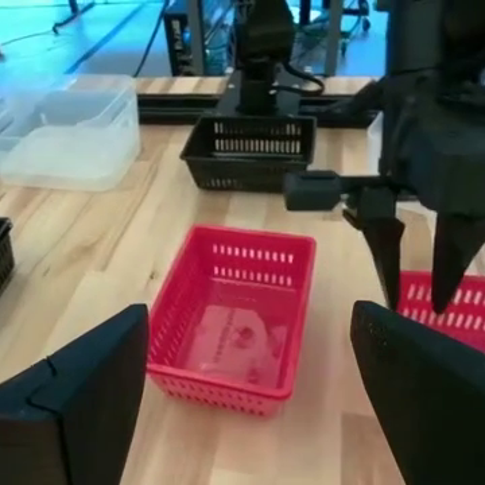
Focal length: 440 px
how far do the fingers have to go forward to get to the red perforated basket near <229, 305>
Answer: The approach-axis offset between the TCP and the red perforated basket near <229, 305> is 26.8 cm.
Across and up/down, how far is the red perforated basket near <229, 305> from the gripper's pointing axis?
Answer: The in-plane displacement from the gripper axis to the red perforated basket near <229, 305> amounts to 0.8 cm right and 13.5 cm down.
